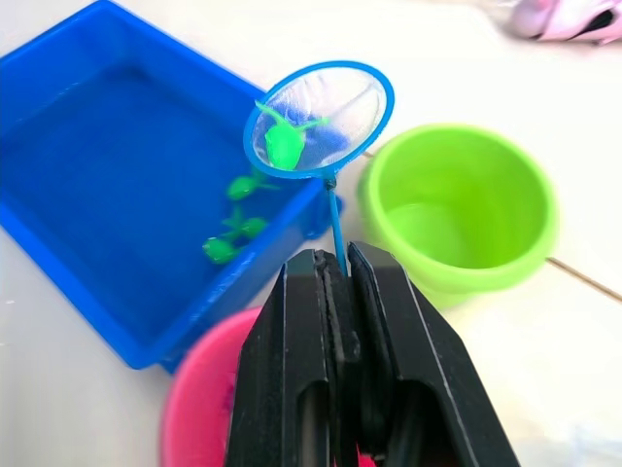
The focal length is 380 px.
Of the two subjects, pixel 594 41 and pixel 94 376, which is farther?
pixel 594 41

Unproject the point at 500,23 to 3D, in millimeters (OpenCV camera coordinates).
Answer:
(214, -234, 426)

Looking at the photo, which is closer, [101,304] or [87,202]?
[101,304]

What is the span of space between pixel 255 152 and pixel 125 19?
0.844 ft

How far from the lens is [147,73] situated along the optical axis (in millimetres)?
379

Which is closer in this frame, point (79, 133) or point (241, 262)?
point (241, 262)

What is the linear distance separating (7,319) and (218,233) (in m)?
0.169

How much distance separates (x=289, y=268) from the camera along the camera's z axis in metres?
0.076

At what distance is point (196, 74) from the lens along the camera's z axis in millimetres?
326

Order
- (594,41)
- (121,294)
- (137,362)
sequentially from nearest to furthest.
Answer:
1. (137,362)
2. (121,294)
3. (594,41)

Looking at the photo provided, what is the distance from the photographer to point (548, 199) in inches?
8.62

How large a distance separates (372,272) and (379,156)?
174 millimetres

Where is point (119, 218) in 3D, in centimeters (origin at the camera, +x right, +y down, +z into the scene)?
(-15.7, -1.0, 30.8)

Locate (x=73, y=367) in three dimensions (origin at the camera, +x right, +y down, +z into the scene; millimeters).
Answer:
(-169, 97, 267)

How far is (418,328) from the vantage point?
6.1 cm

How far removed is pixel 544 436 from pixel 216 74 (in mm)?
346

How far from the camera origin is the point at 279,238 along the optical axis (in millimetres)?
238

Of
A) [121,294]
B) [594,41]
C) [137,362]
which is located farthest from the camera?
[594,41]

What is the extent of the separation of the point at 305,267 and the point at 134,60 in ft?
1.277

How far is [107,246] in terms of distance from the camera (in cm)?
29.6

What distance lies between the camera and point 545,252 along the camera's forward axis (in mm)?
210

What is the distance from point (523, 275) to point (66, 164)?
1.205ft

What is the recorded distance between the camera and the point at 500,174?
250mm
